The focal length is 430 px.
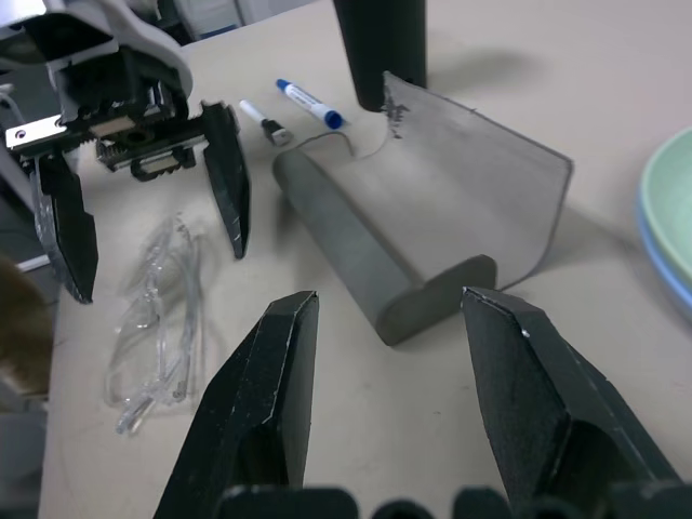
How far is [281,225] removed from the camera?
0.843 ft

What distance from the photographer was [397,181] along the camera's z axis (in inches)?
9.99

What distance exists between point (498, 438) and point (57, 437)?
0.191 meters

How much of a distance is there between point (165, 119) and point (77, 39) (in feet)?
0.170

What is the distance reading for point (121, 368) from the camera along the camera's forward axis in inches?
8.04

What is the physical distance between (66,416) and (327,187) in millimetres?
162

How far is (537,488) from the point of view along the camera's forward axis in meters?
0.068

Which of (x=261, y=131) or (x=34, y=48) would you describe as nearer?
(x=34, y=48)

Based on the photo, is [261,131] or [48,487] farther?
[261,131]

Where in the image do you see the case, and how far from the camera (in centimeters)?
(431, 227), 21.5 centimeters

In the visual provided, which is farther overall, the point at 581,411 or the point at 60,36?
the point at 60,36

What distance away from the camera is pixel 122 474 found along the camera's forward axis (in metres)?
0.167

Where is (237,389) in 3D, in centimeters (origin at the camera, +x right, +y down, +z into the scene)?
(-1.6, 2.0, 6.6)

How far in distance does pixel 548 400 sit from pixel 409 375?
0.107 metres

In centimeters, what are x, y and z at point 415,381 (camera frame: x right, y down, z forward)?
(2.9, 4.7, 16.6)

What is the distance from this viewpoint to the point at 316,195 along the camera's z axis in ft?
0.704

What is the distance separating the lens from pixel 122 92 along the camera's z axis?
18.8cm

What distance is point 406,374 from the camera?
169 mm
